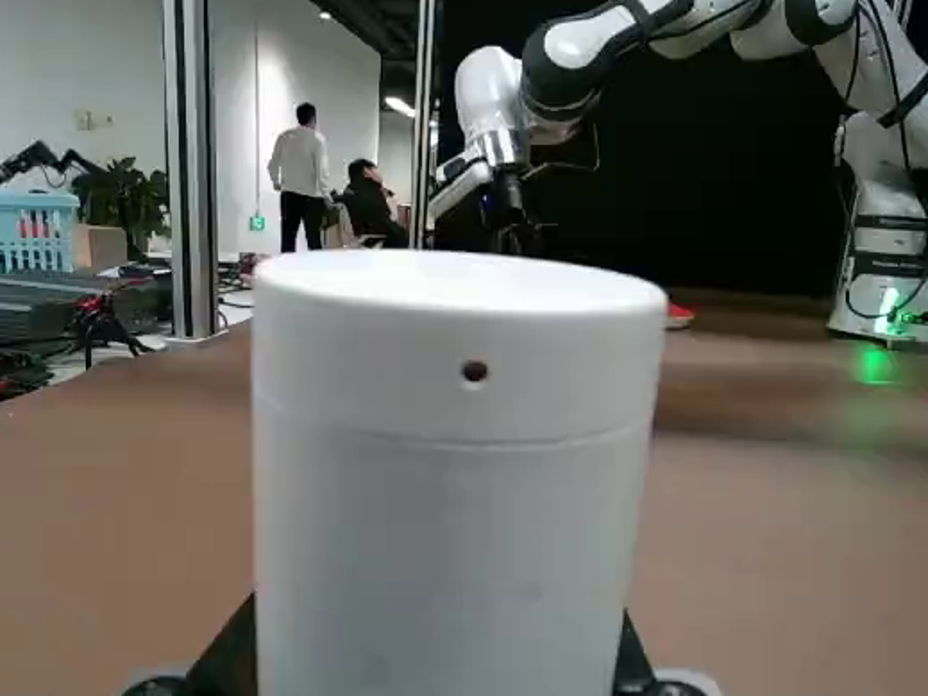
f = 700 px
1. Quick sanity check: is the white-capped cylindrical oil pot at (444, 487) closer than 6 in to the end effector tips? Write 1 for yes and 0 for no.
1
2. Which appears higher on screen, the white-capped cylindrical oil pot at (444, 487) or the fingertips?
the white-capped cylindrical oil pot at (444, 487)
